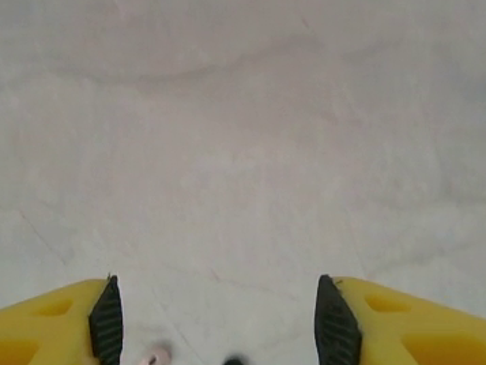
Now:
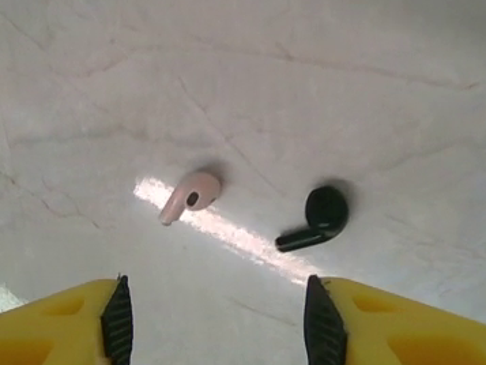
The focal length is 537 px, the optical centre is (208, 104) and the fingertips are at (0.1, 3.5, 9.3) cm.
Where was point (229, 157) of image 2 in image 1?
[176, 339]
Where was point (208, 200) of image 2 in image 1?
out of view
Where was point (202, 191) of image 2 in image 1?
[159, 356]
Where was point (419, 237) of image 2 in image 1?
out of view
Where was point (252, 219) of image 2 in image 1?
out of view
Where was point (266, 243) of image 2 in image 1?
out of view
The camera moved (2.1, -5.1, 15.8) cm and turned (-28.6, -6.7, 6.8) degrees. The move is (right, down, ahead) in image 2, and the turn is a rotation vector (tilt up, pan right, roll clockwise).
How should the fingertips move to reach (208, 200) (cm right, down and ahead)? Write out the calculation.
Match in image 1: out of view, so can't triangulate
Depth ≈ 20.5 cm
Right of the camera = (x − centre x) × depth ÷ focal length = (208 − 208) × 20.5 ÷ 537 = 0.0 cm
Down from the camera = (y − centre y) × depth ÷ focal length = (200 − 104) × 20.5 ÷ 537 = 3.7 cm
Offset = (right, down, depth) − fingertips = (0.0, 3.7, 20.5) − (0.1, 3.5, 9.3) = (-0.1, 0.2, 11.2) cm
Between the fingers? no
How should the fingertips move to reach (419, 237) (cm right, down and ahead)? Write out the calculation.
Match in image 1: out of view, so can't triangulate
Depth ≈ 17.9 cm
Right of the camera = (x − centre x) × depth ÷ focal length = (419 − 208) × 17.9 ÷ 537 = 7.0 cm
Down from the camera = (y − centre y) × depth ÷ focal length = (237 − 104) × 17.9 ÷ 537 = 4.4 cm
Offset = (right, down, depth) − fingertips = (7.0, 4.4, 17.9) − (0.1, 3.5, 9.3) = (6.9, 0.9, 8.6) cm
Between the fingers? no
